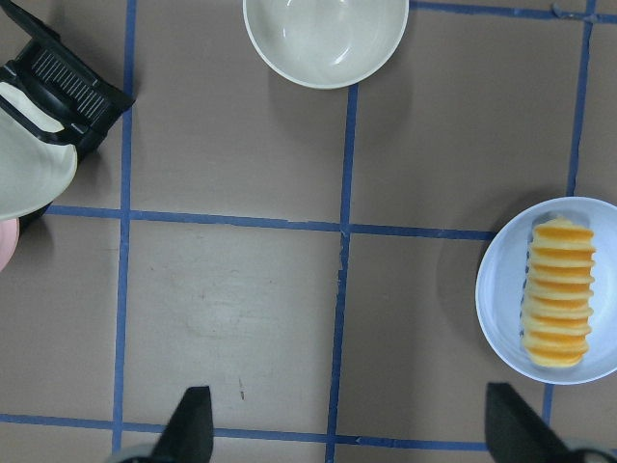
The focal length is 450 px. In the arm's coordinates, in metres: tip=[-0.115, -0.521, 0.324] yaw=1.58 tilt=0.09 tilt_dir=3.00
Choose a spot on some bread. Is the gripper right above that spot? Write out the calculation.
Bread: pixel (557, 311)
Spot straight below the gripper: (321, 277)
Error right in the picture ≈ 0.239 m
Error up in the picture ≈ -0.034 m
Picture right, in the arm's axes = (cos(yaw), sin(yaw)) = (cos(1.58), sin(1.58)) = (-0.009, 1.000)
Picture up, in the arm's axes = (-sin(yaw), cos(yaw)) = (-1.000, -0.009)
Move = error right × picture right + error up × picture up = 0.239 × (-0.009, 1.000) + (-0.034) × (-1.000, -0.009) = (0.032, 0.239) m
Target = tip + move = (-0.115, -0.521) + (0.032, 0.239) = (-0.083, -0.282) m
Length of the move = √(0.032² + 0.239²) = 0.241 m
Lined up (within 0.02 m)? 0.241 ≥ 0.02, so no
